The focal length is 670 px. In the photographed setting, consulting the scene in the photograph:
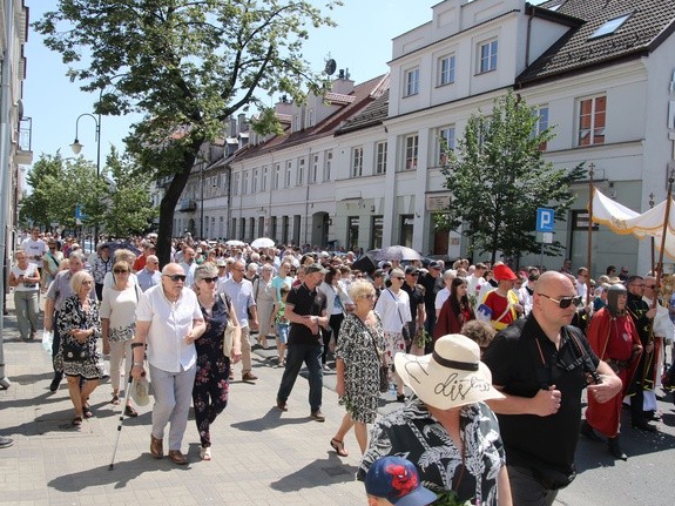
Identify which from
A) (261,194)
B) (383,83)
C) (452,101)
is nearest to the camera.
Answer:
(452,101)

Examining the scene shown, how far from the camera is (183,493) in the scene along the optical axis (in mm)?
5636

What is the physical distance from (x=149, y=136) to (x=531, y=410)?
15015mm

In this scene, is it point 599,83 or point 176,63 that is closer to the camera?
point 176,63

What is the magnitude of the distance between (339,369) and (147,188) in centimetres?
2524

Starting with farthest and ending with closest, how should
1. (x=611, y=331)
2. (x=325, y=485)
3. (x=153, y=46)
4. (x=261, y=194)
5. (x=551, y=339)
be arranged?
(x=261, y=194), (x=153, y=46), (x=611, y=331), (x=325, y=485), (x=551, y=339)

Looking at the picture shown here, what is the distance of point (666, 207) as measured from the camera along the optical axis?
390 inches

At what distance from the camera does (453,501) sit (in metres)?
2.70

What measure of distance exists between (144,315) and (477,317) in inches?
230

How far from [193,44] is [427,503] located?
52.1 ft

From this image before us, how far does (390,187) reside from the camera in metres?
32.2

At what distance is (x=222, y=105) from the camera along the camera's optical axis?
55.6ft

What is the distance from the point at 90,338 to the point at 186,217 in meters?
66.7

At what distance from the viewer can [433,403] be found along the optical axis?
2.87 m

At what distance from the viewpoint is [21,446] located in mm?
6546

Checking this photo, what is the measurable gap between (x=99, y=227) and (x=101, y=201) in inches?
87.8

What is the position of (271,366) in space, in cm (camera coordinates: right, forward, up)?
(-118, 1199, -205)

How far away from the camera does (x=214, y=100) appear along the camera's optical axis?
16798mm

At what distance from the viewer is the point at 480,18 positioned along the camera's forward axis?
2734 centimetres

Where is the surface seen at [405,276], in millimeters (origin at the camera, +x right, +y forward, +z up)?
(1088, 10739, -376)

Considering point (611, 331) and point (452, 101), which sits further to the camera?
point (452, 101)

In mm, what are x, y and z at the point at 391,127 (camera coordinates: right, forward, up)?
(2583, 32258, 6017)

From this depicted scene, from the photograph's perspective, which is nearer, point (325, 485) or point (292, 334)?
point (325, 485)
